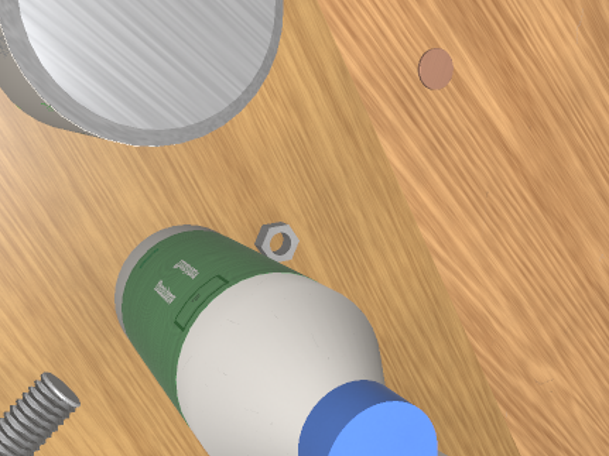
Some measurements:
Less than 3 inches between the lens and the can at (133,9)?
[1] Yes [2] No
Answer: 2
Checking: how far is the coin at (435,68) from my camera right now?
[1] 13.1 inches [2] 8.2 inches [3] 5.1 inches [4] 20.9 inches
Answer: 1
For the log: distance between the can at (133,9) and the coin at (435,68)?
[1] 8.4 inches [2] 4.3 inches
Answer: 1
